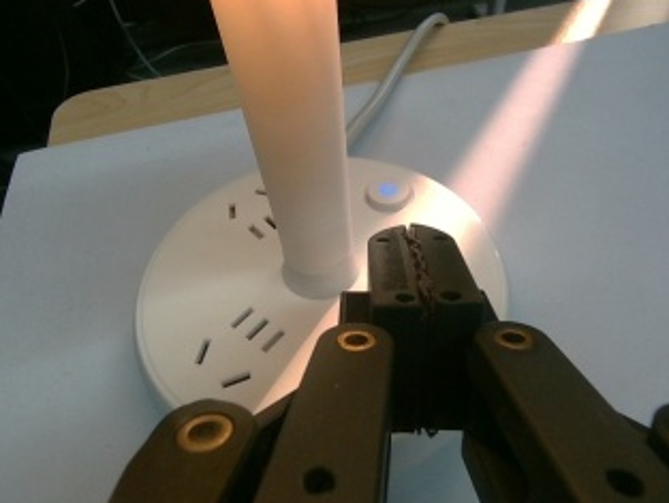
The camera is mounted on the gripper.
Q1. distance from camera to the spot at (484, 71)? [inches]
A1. 10.9 in from the camera.

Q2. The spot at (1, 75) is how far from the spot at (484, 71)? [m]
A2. It comes to 1.370 m.

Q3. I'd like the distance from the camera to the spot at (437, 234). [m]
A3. The spot at (437, 234) sits about 0.112 m away.

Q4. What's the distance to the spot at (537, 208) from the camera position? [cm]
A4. The spot at (537, 208) sits about 19.7 cm away.

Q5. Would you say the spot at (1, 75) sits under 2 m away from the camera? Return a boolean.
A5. true

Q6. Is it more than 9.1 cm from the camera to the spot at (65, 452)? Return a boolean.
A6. true

